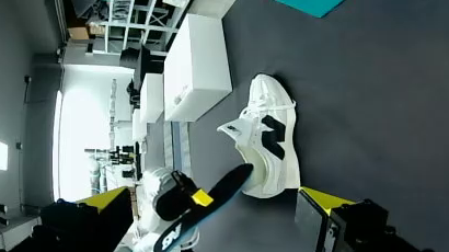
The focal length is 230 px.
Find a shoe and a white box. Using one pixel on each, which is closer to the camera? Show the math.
Shoe: pixel (262, 130), depth ≈ 47.3 cm
White box: pixel (196, 70), depth ≈ 71.9 cm
Depths: 47.3 < 71.9
Closer: shoe
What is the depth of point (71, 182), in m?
4.008
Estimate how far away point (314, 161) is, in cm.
43.2
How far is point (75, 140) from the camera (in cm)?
428.5
